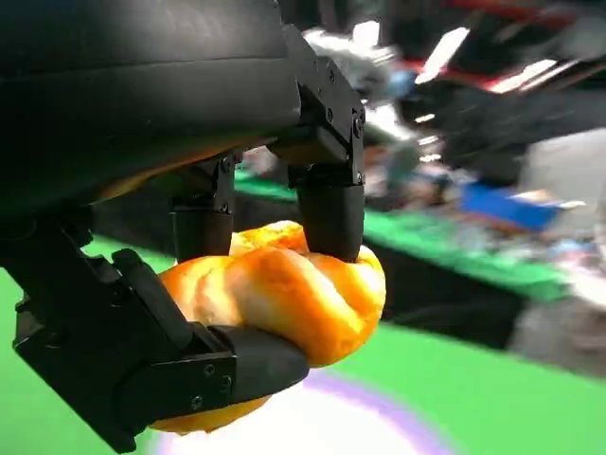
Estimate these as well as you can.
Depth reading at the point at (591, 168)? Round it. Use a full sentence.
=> The range from the camera to the point at (591, 168) is 47 in.
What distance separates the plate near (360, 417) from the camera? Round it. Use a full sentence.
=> In camera coordinates, the plate near (360, 417) has a depth of 12 in.
